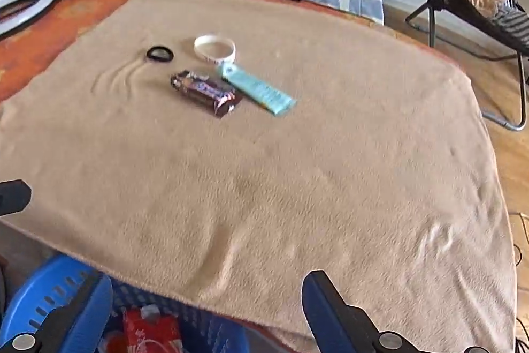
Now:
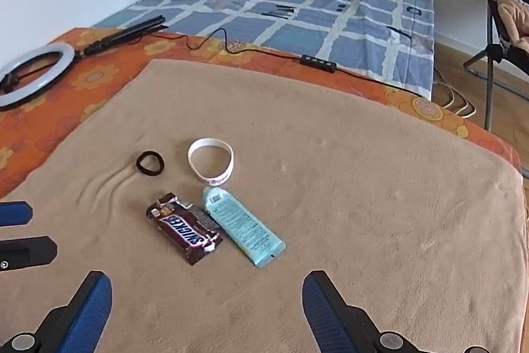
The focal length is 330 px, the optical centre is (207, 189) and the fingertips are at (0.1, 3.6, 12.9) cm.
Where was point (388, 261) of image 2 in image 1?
[379, 115]
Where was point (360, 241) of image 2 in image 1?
[353, 102]
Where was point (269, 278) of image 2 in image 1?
[289, 123]
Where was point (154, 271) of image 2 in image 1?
[186, 124]
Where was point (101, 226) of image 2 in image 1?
[123, 101]
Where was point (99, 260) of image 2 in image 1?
[126, 126]
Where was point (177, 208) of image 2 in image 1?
[195, 79]
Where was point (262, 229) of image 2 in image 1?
[274, 90]
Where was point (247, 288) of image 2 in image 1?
[273, 130]
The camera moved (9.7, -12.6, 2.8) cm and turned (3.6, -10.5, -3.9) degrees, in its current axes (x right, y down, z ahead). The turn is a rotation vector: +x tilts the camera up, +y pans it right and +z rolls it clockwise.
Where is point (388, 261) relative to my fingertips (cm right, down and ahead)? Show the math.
Match in image 1: (379, 115)
Lens distortion: too large to triangulate
Depth: about 29.1 cm
Right of the camera: about 18.3 cm
Down from the camera: about 7.3 cm
From the fingertips = (right, down, depth) - fingertips = (18.3, 7.3, 29.1) - (0.1, 3.6, 12.9) = (18.2, 3.7, 16.2) cm
Between the fingers? no
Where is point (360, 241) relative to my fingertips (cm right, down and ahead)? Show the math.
Match in image 1: (353, 102)
Lens distortion: too large to triangulate
Depth: about 31.0 cm
Right of the camera: about 15.8 cm
Down from the camera: about 5.4 cm
From the fingertips = (right, down, depth) - fingertips = (15.8, 5.4, 31.0) - (0.1, 3.6, 12.9) = (15.7, 1.8, 18.1) cm
Between the fingers? no
